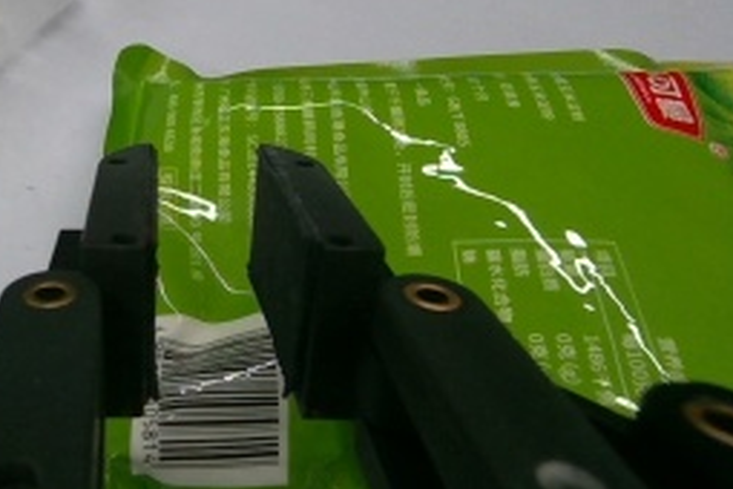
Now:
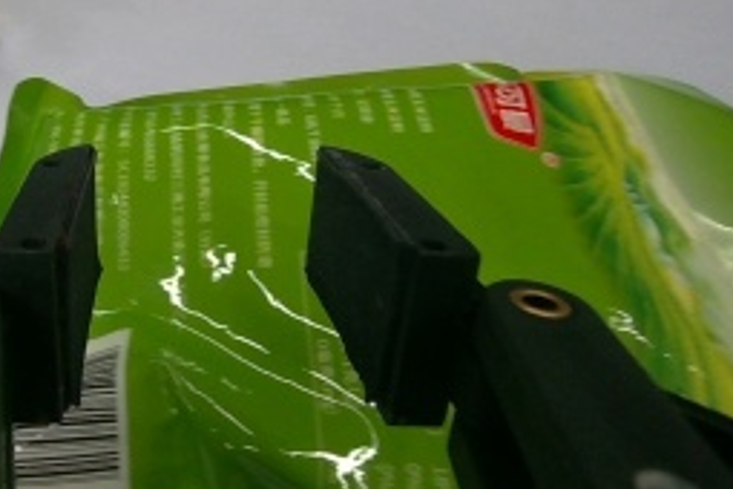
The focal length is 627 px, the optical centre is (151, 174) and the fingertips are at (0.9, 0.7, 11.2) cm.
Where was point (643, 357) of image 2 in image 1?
out of view
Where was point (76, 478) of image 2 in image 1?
[237, 463]
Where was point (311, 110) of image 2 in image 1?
[452, 92]
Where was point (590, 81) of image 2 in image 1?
out of view
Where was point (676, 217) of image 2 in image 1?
out of view
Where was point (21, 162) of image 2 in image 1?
[130, 132]
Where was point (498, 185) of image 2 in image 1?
[662, 176]
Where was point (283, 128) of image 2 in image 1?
[423, 108]
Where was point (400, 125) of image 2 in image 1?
[550, 111]
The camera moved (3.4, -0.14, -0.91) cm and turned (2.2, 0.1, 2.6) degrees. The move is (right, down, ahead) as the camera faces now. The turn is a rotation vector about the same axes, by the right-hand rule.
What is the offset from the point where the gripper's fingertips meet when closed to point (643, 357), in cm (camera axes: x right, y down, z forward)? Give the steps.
Same point in image 1: out of view, so can't triangulate
Depth by eye ≈ 13.3 cm
Right of the camera ≈ 10.6 cm
Down from the camera ≈ 3.9 cm
From the fingertips = (right, down, depth) - fingertips = (10.6, 3.9, 13.3) - (0.9, 0.7, 11.2) = (9.7, 3.2, 2.1) cm
Would closing now pinch that exact spot? no
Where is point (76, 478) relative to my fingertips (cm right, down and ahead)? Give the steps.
Same point in image 1: (237, 463)
Lens distortion: small
With the camera's turn undone = (237, 463) rotated by (-2.2, -0.1, -2.6) degrees = (251, 488)
Shift in x = 251 - 76 = 175 px
Pixels from centre = 251 - 151 = 100 px
Depth = (focal length · move right - pixels from centre · move ahead) / shift = (627 · 3.4 - 100 · (-0.91)) / 175 = (2131.8 - (-91)) / 175 = 2222.8 / 175 = 12.7 cm
Right of the camera = (x - centre x) · depth / focal length = (76 - 151) · 12.7 / 627 = -1.5 cm
Down from the camera = (y - centre y) · depth / focal length = (478 - 174) · 12.7 / 627 = 6.2 cm
From the fingertips = (right, down, depth) - fingertips = (-1.5, 6.2, 12.7) - (0.9, 0.7, 11.2) = (-2.4, 5.5, 1.5) cm
Would closing now pinch that exact spot? no
